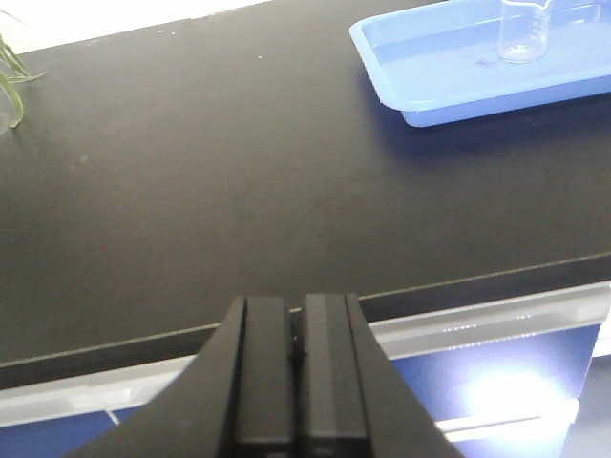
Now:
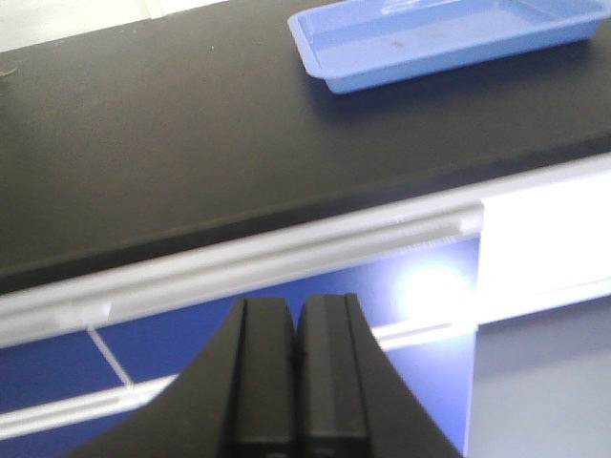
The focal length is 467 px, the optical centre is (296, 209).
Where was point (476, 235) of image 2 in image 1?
[597, 323]
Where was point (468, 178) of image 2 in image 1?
out of view
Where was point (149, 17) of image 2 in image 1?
[189, 17]
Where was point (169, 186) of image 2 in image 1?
[209, 248]
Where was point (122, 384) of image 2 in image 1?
out of view
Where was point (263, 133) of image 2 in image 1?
[324, 178]
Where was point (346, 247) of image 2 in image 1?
[427, 333]
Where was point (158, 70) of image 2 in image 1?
[198, 82]
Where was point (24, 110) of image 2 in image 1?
[49, 125]
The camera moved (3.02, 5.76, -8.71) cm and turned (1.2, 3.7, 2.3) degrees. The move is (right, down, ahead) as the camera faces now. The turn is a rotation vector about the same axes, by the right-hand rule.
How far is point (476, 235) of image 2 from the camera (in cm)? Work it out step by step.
In image 1: (597, 323)
Lens distortion: small
Corrected for the turn = (597, 323) rotated by (-1.2, -3.7, -2.3) degrees = (562, 318)
Shift in x = 562 - 476 = 86 px
Pixels from centre = 562 - 296 = 266 px
Depth = (focal length * move right - pixels from centre * move ahead) / shift = (467 * 3.02 - 266 * (-8.71)) / 86 = (1410.34 - (-2316.86)) / 86 = 3727.2 / 86 = 43.3 cm
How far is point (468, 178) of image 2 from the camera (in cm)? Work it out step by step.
In image 1: out of view, so can't triangulate
Depth ≈ 36.7 cm
